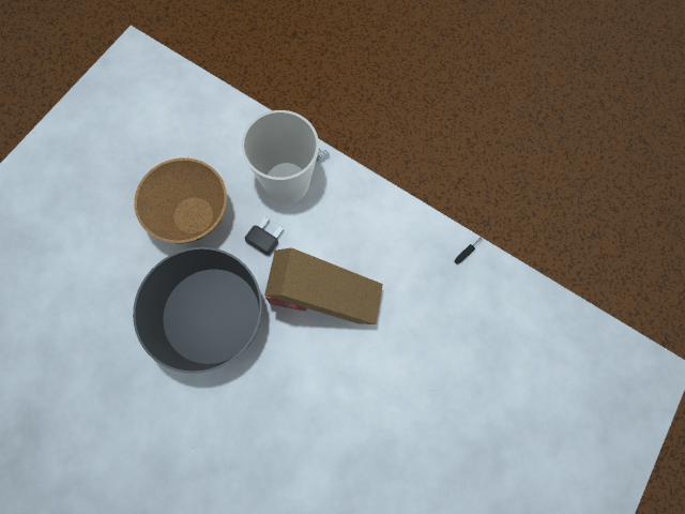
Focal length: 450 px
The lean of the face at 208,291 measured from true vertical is 90 deg.
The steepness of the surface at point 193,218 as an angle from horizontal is 0 deg.
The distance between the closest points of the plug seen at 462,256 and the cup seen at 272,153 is 8.2 in.
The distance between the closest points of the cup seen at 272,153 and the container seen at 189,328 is 3.5 in.
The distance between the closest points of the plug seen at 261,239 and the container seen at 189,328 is 1.4 in.
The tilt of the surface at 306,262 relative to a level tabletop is 39 deg.
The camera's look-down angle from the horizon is 75 deg.
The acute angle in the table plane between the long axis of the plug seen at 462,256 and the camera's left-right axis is 42 deg.
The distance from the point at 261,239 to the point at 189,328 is 5.4 in.
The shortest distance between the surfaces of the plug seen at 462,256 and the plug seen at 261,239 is 8.7 in.
